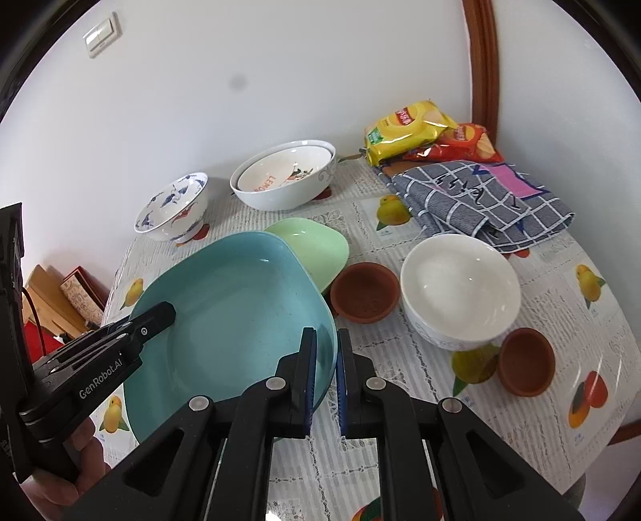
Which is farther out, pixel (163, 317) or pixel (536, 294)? The farther one is pixel (536, 294).
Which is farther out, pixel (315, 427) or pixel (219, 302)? The farther one is pixel (315, 427).
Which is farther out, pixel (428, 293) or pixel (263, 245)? The farther one is pixel (428, 293).
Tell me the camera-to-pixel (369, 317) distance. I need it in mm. That's 233 mm.
